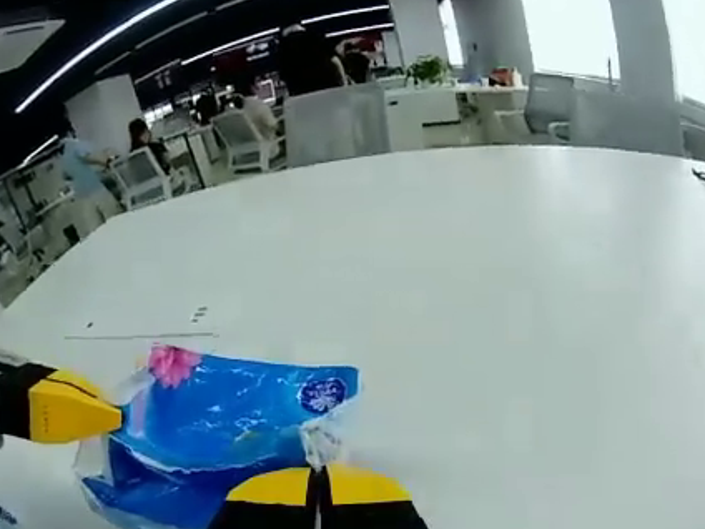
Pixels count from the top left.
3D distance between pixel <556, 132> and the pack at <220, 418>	2501 mm
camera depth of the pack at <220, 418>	139 mm
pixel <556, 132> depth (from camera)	1944 mm
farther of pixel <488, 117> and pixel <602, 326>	Pixel <488, 117>
